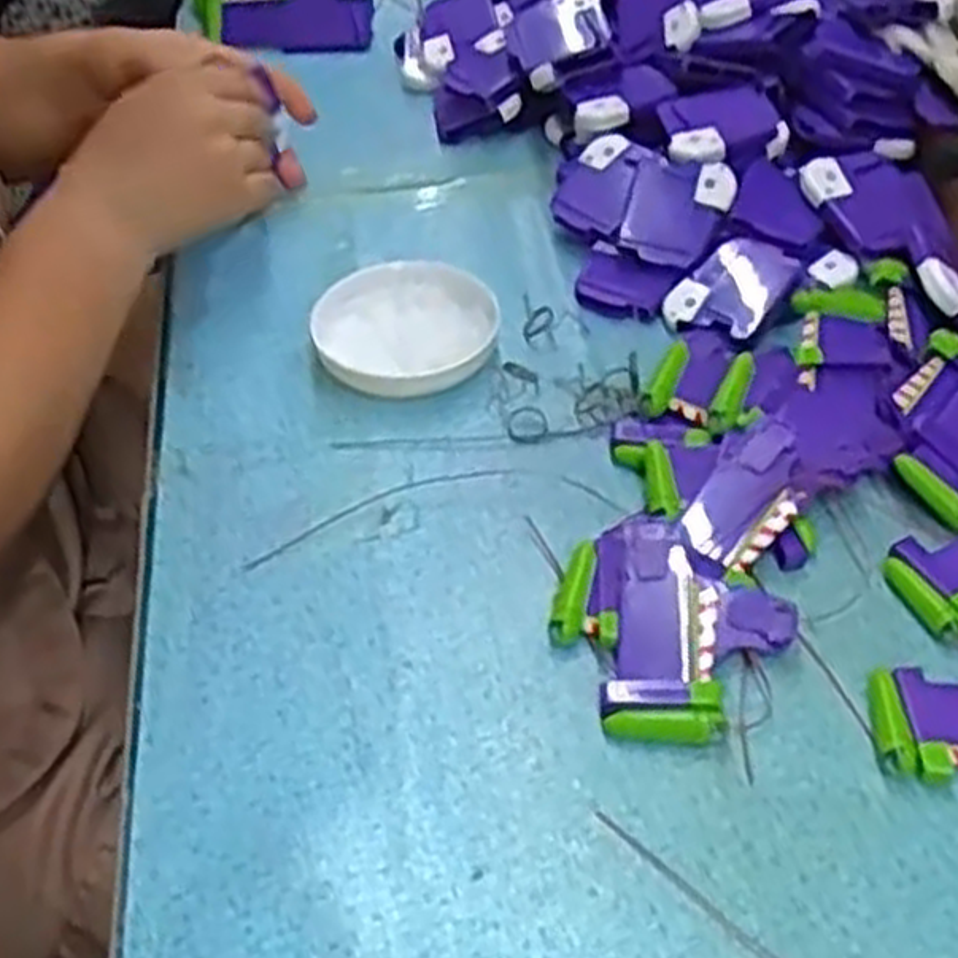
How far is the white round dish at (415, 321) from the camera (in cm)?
60.5
